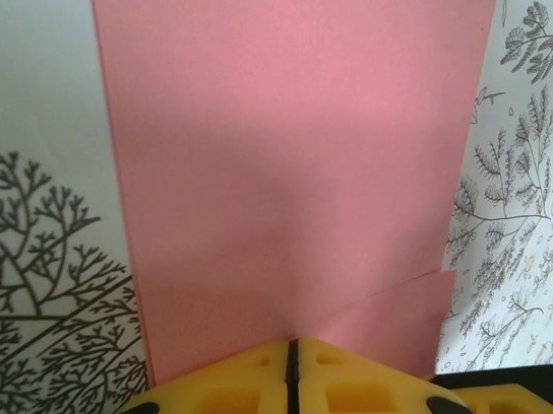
Depth reading at the paper at pixel [291, 150]?
A: 5 cm
B: 8 cm
B
How far apart are the surface at [179, 340] and the surface at [468, 236] in real space, point to point?
A: 11 cm
B: 32 cm
C: 19 cm
A
Judging from the image, how far is the paper at pixel [291, 150] from the surface at [290, 23]? Round it.
2 cm
